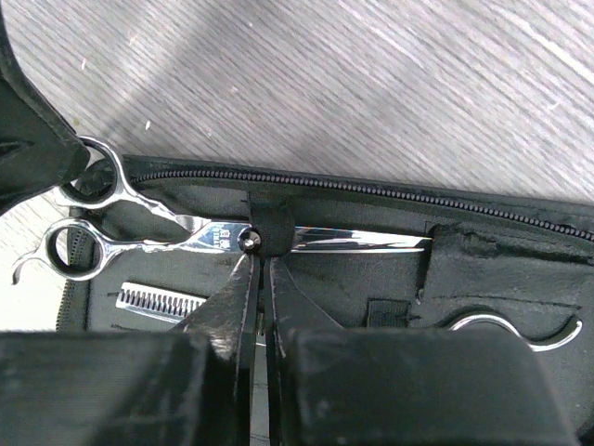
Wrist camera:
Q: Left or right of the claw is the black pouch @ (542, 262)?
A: It's right for the black pouch @ (542, 262).
